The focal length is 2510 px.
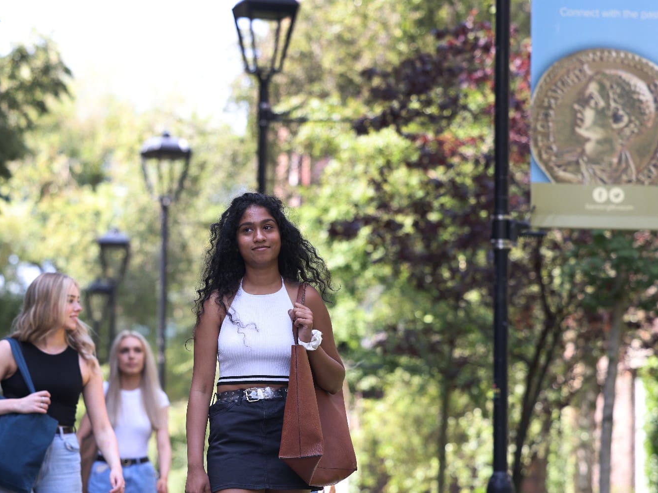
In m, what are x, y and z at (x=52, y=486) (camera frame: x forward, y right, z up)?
(11.66, -1.28, -1.12)

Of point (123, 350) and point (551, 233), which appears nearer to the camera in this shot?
point (123, 350)

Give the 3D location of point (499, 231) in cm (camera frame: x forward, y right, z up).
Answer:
(1699, 115, 10)

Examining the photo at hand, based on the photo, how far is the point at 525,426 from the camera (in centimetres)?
2790

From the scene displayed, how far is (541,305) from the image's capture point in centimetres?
2955

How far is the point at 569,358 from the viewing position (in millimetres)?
35958

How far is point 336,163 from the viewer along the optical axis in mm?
39908

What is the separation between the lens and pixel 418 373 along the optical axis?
1260 inches

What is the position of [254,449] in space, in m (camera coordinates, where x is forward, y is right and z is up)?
(8.98, -0.26, -0.72)

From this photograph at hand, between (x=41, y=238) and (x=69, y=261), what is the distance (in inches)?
105

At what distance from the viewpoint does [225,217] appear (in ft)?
32.0

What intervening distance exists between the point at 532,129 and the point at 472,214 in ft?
25.9

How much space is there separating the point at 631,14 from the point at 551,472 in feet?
116

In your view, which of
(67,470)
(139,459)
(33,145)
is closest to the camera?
(67,470)

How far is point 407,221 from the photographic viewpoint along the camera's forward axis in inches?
1411

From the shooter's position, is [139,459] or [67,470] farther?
[139,459]

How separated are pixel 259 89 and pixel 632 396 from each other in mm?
29939

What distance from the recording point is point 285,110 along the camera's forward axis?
39.2 m

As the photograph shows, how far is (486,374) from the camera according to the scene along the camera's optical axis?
33.9 metres

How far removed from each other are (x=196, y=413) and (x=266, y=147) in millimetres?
14730

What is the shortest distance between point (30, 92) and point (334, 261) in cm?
805

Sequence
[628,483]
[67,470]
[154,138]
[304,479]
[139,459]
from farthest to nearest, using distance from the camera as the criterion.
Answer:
1. [628,483]
2. [154,138]
3. [139,459]
4. [67,470]
5. [304,479]

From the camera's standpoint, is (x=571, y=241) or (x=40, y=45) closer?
(x=571, y=241)
